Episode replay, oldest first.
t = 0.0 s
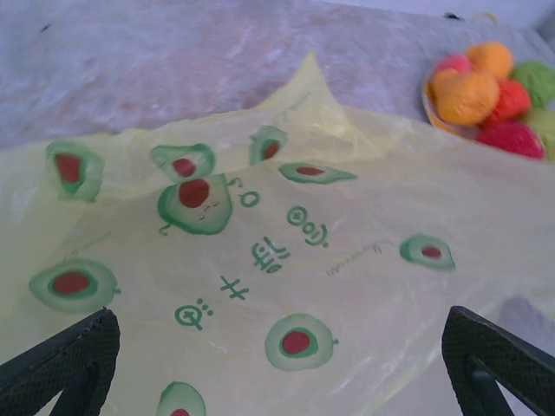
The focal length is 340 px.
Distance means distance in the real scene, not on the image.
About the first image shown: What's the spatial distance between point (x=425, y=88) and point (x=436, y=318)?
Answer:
30.5 cm
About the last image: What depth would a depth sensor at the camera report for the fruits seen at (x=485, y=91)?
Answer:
39.4 cm
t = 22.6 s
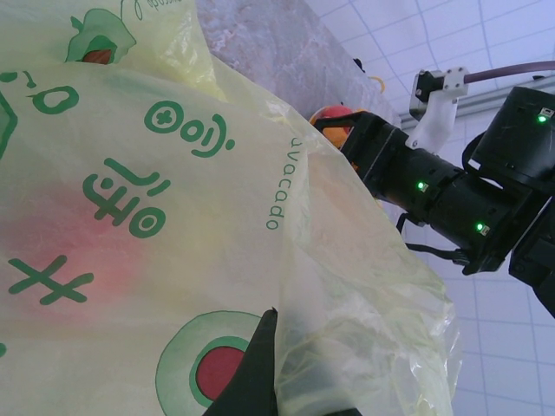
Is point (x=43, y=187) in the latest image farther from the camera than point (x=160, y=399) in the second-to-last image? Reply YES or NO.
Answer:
NO
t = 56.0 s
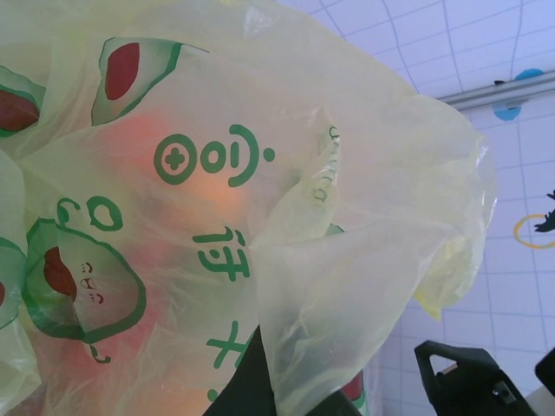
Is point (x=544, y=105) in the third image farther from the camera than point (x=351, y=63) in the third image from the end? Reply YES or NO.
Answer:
YES
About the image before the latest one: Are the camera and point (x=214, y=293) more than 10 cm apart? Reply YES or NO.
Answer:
YES
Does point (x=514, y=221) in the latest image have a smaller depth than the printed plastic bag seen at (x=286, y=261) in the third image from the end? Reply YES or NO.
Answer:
NO
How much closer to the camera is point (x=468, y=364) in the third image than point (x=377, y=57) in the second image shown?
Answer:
33.2 cm
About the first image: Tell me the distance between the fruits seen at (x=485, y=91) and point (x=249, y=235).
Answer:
33.2 cm
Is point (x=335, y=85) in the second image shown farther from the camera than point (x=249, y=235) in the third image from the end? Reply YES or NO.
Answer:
YES
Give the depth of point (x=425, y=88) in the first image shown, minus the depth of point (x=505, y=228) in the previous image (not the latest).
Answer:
20.7 cm
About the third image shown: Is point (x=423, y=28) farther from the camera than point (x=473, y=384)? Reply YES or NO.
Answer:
YES
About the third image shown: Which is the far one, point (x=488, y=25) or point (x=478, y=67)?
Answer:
point (x=478, y=67)
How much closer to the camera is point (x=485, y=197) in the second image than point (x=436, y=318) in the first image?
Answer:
4.1 cm
